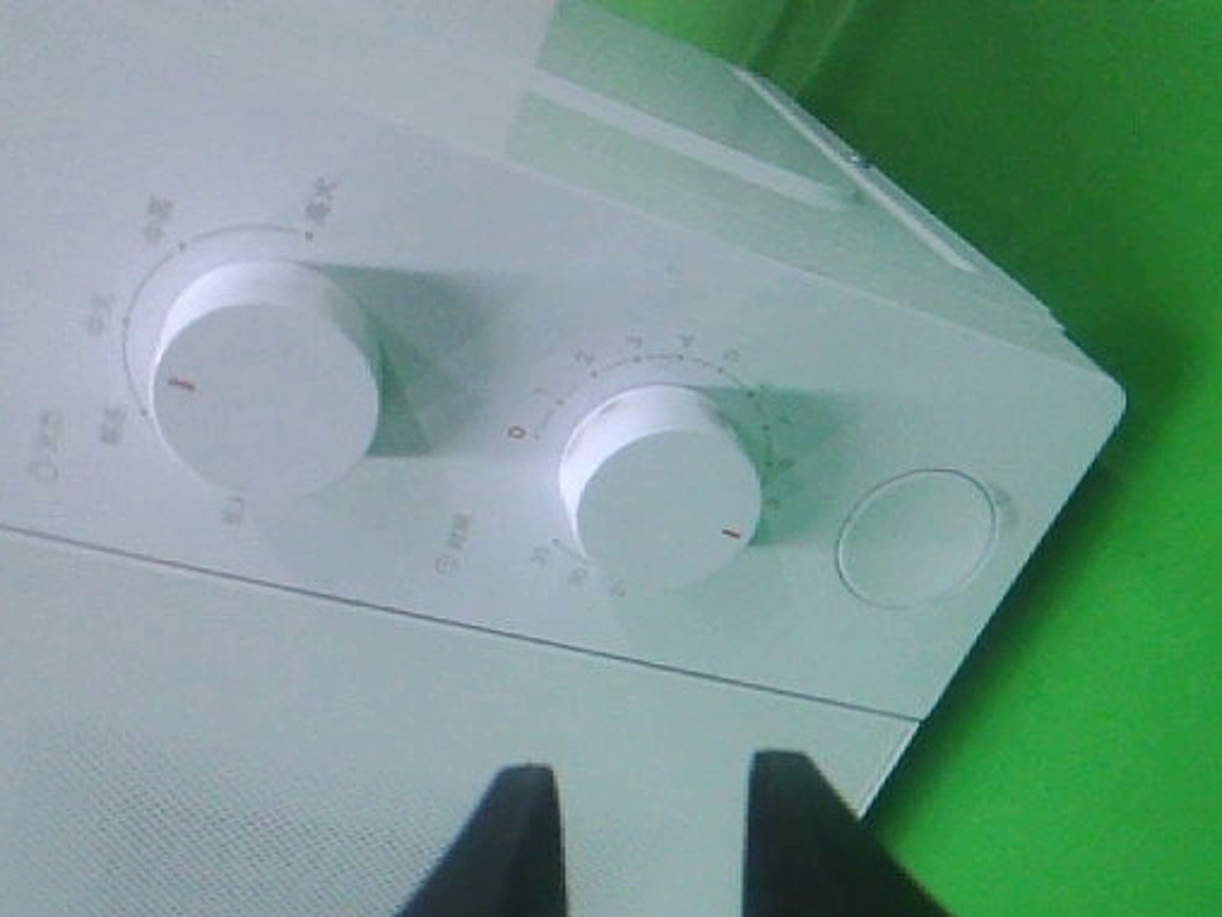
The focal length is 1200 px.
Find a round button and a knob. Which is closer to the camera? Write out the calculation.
Round button: at (917, 535), depth ≈ 25.4 cm
Knob: at (265, 383), depth ≈ 19.8 cm
Comparison: 19.8 < 25.4
Answer: knob
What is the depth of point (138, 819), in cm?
26.4
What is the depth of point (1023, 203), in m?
0.326
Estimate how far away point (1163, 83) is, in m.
0.291
